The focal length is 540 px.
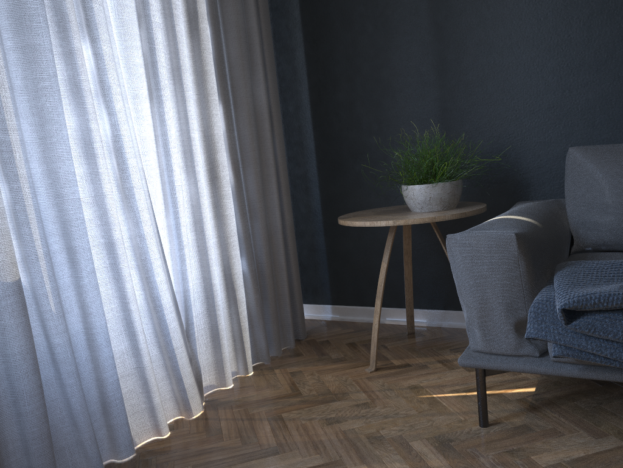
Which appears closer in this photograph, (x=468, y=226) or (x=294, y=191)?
(x=468, y=226)

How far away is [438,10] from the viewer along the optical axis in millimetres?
2368

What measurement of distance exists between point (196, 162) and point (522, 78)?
54.5 inches

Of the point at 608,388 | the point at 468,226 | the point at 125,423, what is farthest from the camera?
the point at 468,226

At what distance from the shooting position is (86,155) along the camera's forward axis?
1600mm

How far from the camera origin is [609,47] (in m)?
2.07

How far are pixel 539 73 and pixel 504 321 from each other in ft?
3.92

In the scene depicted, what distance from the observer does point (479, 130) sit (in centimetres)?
237

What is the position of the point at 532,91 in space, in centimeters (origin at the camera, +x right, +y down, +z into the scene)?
(91, -62, 224)

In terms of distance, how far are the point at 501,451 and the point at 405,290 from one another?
3.40 ft

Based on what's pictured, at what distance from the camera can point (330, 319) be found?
2916 millimetres

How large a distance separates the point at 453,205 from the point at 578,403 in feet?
2.63

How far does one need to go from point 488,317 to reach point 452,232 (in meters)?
0.99

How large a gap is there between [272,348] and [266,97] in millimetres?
1116

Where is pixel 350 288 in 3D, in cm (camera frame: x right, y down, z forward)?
(20, 24, 284)

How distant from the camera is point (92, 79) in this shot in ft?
5.43

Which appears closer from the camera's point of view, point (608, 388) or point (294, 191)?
point (608, 388)

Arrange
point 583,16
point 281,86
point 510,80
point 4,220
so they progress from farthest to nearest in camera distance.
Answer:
1. point 281,86
2. point 510,80
3. point 583,16
4. point 4,220

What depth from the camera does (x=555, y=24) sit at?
2150 millimetres

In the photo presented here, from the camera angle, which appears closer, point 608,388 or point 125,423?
point 125,423

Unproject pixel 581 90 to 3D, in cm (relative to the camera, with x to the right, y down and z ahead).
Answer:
(107, -60, 214)

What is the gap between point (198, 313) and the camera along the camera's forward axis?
2.07 metres

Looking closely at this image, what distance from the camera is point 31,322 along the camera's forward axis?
1.48m
